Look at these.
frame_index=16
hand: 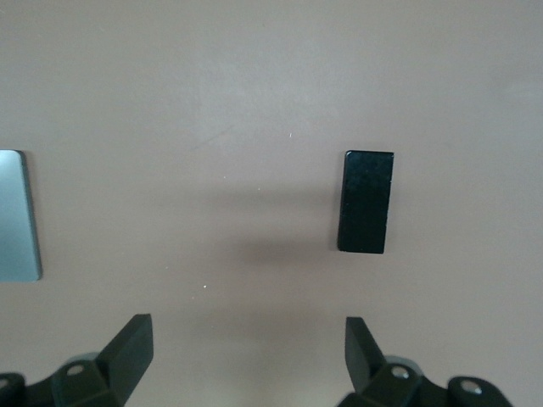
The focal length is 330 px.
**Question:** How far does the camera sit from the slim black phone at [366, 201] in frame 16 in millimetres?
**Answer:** 501mm

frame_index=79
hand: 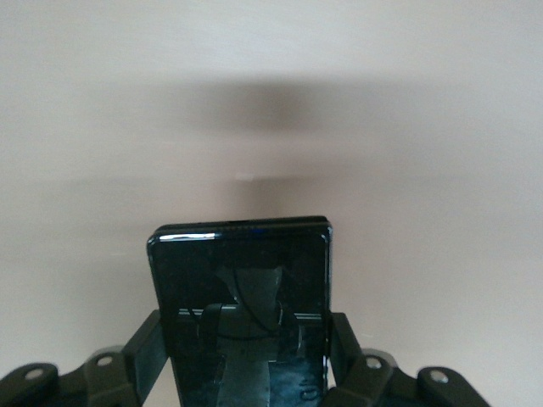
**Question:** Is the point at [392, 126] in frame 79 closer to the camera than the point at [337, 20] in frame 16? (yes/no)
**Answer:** Yes

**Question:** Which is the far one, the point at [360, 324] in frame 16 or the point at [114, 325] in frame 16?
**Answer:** The point at [114, 325] in frame 16

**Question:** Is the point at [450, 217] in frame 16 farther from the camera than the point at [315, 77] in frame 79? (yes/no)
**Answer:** Yes

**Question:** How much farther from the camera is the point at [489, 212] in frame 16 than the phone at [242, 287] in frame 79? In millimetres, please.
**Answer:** 373mm

